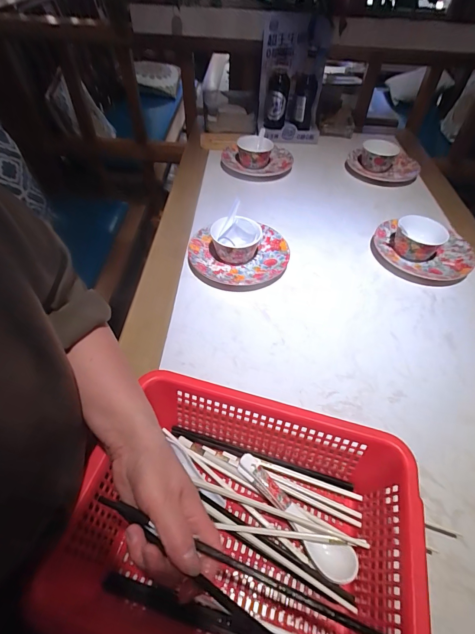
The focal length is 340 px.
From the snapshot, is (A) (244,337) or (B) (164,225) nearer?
(A) (244,337)

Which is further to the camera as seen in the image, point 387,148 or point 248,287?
point 387,148

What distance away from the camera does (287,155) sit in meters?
1.036

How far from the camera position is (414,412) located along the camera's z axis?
0.512 metres

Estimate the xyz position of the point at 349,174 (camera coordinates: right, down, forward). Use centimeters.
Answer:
(33.9, -43.0, 101.8)

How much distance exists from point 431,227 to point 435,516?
553 millimetres

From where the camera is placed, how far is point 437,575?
38.1 cm

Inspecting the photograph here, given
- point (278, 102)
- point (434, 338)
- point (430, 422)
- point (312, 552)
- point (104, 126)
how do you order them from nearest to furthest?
1. point (312, 552)
2. point (430, 422)
3. point (434, 338)
4. point (278, 102)
5. point (104, 126)

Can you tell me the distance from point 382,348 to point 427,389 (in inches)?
3.67

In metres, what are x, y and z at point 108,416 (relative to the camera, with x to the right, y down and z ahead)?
(-0.119, 0.091, 0.309)

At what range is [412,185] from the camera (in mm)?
956

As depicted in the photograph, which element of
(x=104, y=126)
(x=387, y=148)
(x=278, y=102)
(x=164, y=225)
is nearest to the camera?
(x=164, y=225)

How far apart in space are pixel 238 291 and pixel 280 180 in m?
0.481

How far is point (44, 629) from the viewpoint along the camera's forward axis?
0.264 meters

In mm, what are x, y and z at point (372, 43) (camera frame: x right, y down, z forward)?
(480, -971, 1192)

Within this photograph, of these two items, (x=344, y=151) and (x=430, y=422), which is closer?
(x=430, y=422)

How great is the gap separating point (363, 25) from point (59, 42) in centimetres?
119.2

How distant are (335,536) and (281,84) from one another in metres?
1.195

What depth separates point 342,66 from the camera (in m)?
1.588

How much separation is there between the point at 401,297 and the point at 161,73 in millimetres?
2537

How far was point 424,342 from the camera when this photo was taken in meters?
0.604

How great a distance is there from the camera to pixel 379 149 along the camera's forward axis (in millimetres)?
967

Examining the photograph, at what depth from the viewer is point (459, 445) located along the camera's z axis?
0.481 meters
